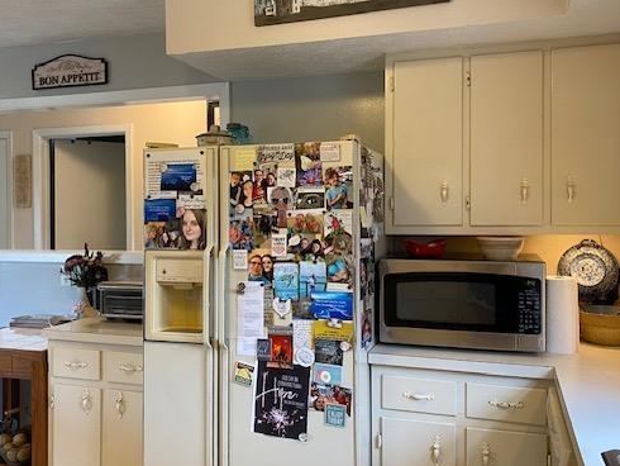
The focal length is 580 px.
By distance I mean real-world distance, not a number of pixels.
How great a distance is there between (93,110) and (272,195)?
2.79m

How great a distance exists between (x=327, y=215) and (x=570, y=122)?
1.06m

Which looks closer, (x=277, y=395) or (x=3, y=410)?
(x=277, y=395)

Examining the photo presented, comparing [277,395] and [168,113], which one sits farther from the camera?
[168,113]

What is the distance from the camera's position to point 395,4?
219 centimetres

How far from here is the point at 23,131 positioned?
4610mm

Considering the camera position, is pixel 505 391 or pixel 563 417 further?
pixel 505 391

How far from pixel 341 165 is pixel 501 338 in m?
0.92

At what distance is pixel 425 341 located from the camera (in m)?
2.36

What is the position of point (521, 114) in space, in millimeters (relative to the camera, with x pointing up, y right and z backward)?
(480, 859, -2356)

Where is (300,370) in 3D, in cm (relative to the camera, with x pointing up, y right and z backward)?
(-51, -4, -218)

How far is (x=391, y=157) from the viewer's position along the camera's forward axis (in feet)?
8.27

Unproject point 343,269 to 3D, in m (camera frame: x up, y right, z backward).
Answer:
(-0.13, 0.12, -2.11)

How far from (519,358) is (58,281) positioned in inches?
100

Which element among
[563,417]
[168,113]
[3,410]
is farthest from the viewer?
[168,113]

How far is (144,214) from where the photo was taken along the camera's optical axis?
2.34 meters

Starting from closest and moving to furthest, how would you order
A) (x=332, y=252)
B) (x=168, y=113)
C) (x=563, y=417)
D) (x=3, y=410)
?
(x=563, y=417)
(x=332, y=252)
(x=3, y=410)
(x=168, y=113)

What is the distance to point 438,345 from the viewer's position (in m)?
2.35

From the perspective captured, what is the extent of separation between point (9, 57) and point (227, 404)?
256cm

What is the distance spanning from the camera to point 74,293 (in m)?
3.37

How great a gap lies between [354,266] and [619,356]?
1.08 m

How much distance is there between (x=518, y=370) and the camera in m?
2.13

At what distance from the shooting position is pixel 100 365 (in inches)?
102
